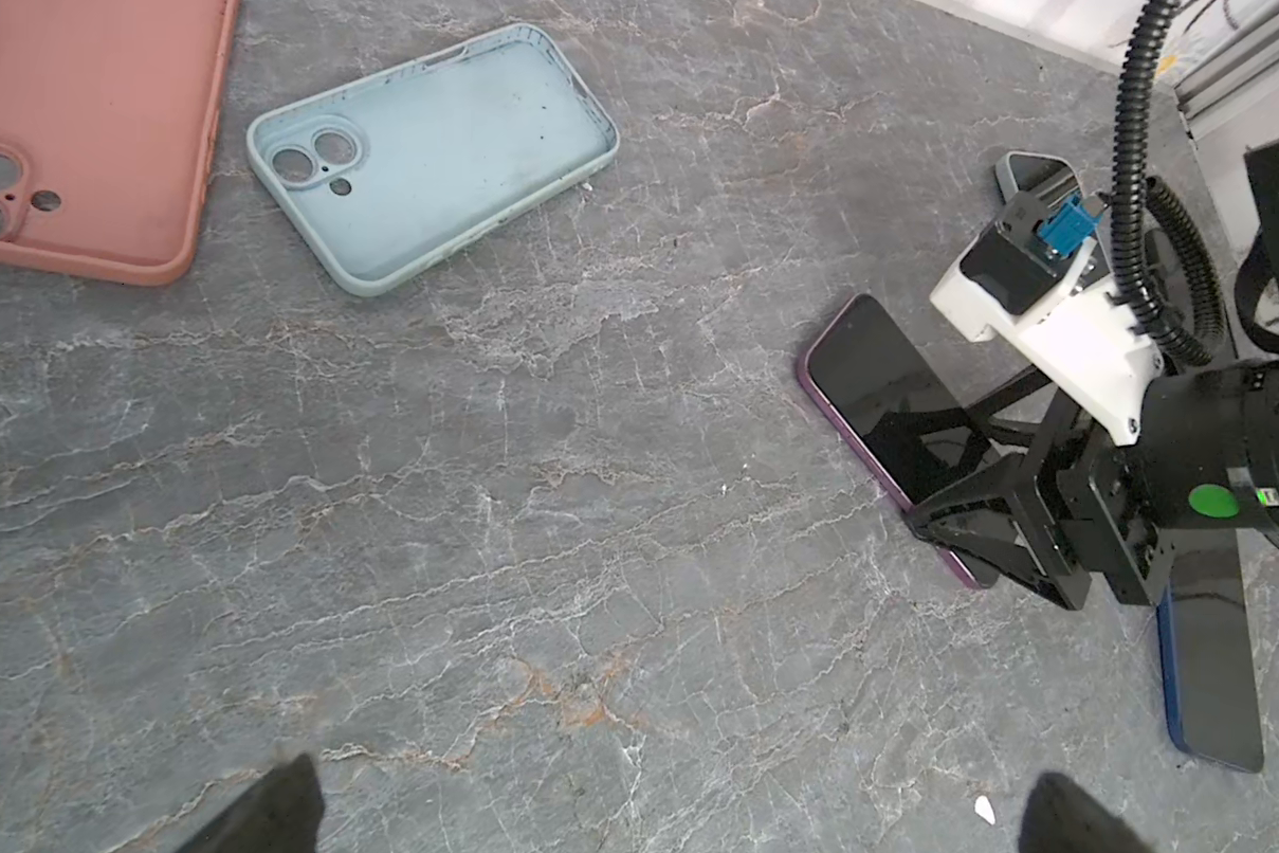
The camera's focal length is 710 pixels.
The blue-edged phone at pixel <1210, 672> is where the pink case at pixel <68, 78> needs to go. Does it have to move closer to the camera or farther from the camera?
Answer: farther
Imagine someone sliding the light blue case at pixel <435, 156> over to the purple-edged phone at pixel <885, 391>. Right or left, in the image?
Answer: right
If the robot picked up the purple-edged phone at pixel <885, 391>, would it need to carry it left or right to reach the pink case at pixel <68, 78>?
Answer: left
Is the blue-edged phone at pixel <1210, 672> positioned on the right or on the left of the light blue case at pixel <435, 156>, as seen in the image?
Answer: right
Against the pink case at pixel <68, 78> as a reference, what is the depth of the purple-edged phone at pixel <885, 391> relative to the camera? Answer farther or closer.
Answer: farther
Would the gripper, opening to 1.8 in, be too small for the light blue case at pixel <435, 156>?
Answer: yes
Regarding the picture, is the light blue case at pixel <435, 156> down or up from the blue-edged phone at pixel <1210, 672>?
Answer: up
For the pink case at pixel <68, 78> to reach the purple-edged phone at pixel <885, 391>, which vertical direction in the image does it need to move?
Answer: down
